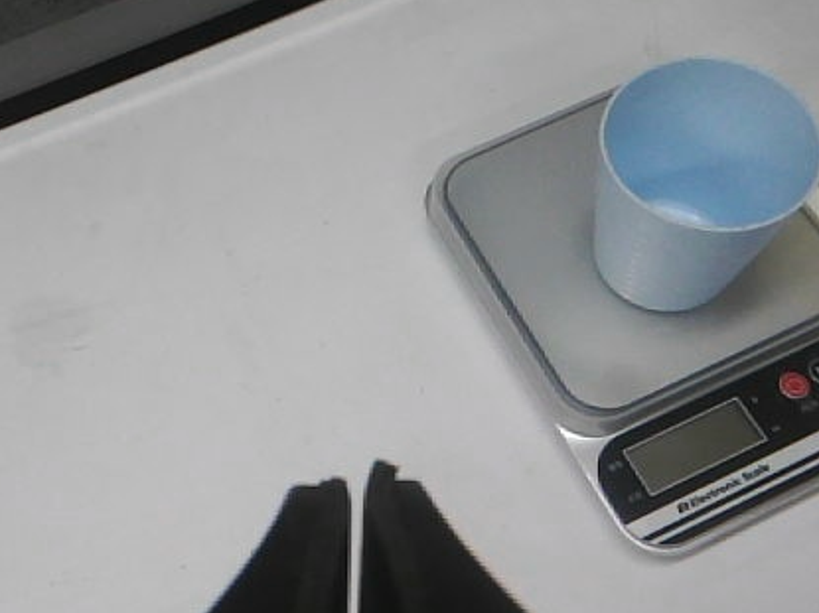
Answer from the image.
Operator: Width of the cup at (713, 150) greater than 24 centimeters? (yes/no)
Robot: No.
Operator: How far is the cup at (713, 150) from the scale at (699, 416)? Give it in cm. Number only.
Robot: 10.9
